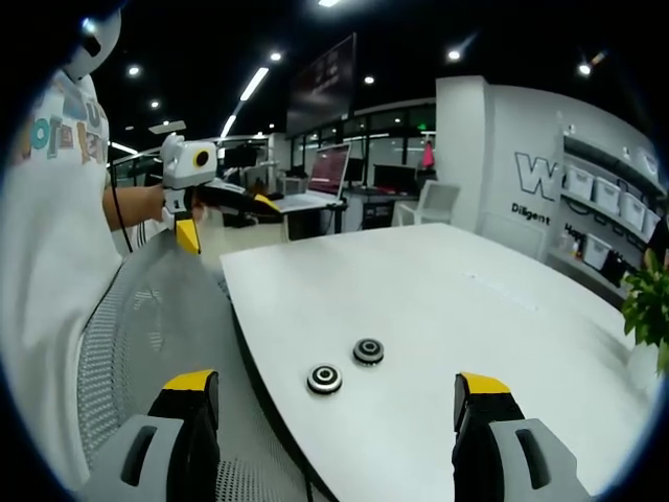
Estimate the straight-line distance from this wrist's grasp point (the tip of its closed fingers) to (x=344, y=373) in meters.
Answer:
0.167

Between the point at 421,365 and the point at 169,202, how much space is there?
16.34 inches

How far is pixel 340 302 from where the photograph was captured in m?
0.427

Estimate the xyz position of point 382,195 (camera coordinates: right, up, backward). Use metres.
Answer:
(0.480, 0.753, -2.242)

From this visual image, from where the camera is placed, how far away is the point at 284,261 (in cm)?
58.2

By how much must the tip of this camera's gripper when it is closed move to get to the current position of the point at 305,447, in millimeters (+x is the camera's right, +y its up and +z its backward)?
(-37, -127, -45)

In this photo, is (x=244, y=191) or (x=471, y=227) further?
(x=471, y=227)

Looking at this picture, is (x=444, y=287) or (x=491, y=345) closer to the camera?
(x=491, y=345)

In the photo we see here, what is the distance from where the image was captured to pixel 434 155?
7.279 feet

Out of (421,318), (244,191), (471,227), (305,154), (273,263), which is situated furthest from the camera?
(305,154)

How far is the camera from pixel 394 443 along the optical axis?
174 millimetres

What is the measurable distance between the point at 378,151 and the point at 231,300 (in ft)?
13.259

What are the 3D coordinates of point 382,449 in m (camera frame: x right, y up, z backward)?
(0.047, -0.193, -0.169)

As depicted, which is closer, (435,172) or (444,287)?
(444,287)

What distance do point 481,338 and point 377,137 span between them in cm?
413.3

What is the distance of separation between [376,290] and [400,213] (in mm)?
1836

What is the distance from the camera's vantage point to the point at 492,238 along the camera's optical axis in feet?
3.493

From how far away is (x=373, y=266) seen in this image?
0.588m

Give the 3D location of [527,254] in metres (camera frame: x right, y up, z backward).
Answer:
(1.063, 0.061, -0.894)

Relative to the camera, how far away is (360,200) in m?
2.208

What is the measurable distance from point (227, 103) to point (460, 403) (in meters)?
4.500

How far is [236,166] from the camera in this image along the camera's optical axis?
311.8 cm

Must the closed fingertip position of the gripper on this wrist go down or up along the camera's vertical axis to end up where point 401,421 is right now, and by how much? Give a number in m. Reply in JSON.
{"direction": "down", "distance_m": 0.118}

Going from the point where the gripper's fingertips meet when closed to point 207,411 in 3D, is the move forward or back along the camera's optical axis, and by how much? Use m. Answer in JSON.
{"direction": "back", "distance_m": 0.061}

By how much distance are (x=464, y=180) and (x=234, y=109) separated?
3894mm

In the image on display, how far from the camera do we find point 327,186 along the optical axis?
874 mm

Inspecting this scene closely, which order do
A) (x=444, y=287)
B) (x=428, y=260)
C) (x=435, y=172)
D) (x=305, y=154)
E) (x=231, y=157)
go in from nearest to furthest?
(x=444, y=287) < (x=428, y=260) < (x=435, y=172) < (x=231, y=157) < (x=305, y=154)
